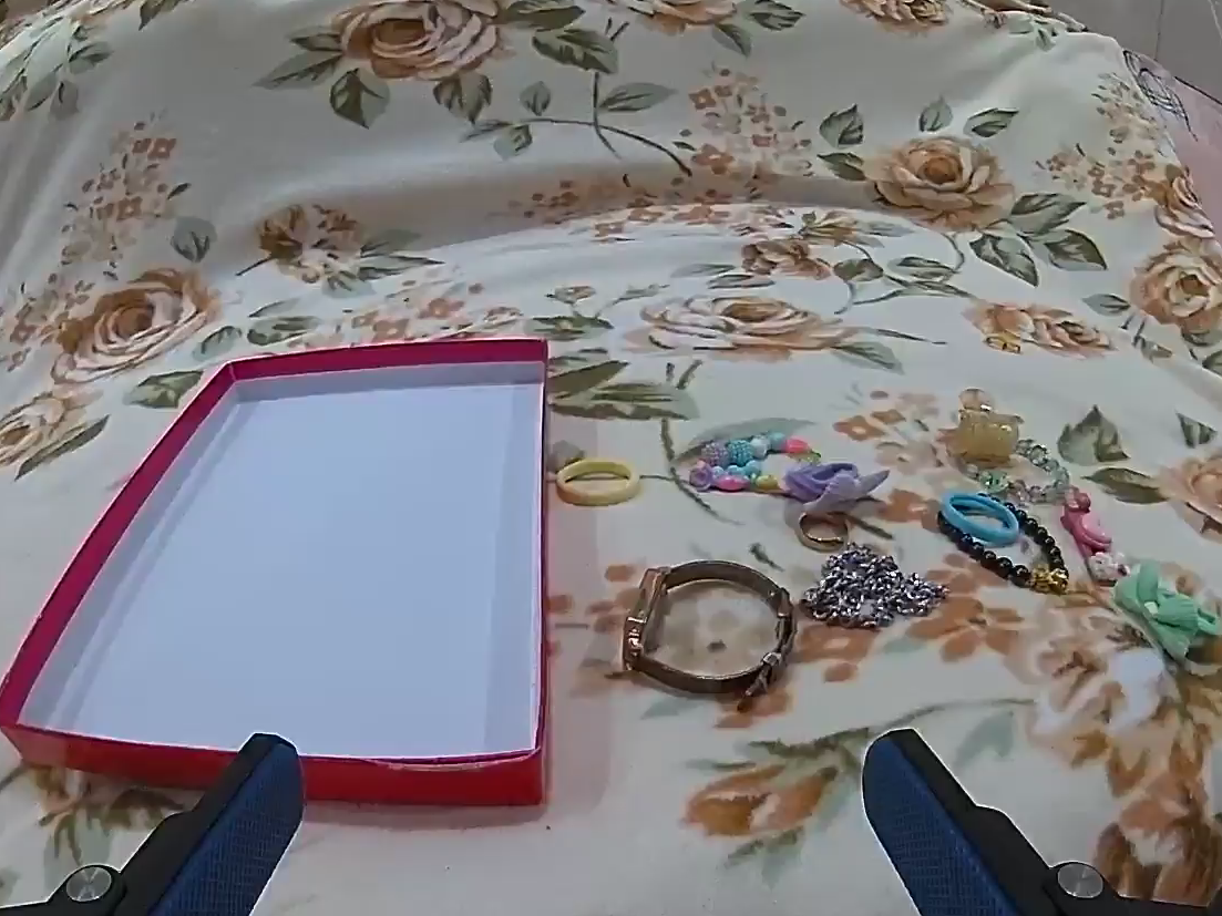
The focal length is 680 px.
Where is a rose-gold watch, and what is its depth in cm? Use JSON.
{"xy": [705, 570], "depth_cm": 26.3}
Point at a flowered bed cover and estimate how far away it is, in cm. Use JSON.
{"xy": [822, 186], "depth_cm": 62.2}
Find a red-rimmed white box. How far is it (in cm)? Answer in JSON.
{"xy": [324, 561], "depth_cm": 28.9}
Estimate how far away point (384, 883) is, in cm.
16.9
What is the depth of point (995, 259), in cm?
59.0
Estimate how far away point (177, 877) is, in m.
0.068
